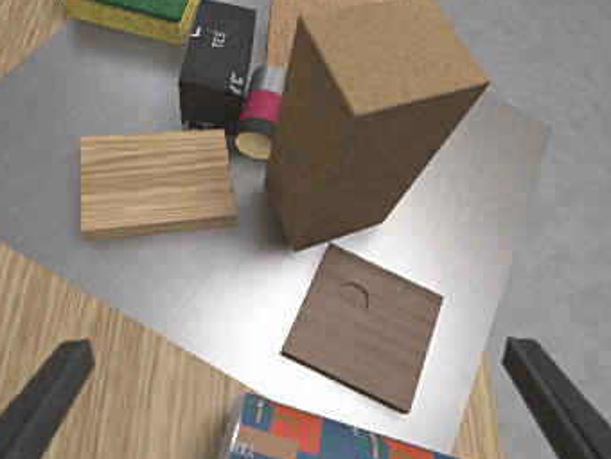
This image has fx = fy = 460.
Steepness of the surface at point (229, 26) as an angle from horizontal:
0°
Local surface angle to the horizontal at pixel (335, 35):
0°
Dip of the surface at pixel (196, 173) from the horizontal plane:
0°
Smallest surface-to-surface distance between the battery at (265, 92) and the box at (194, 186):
0.5 centimetres
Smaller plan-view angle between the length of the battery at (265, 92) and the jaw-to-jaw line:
80°
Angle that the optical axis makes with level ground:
62°
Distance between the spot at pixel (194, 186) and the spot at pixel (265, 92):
8.4 centimetres
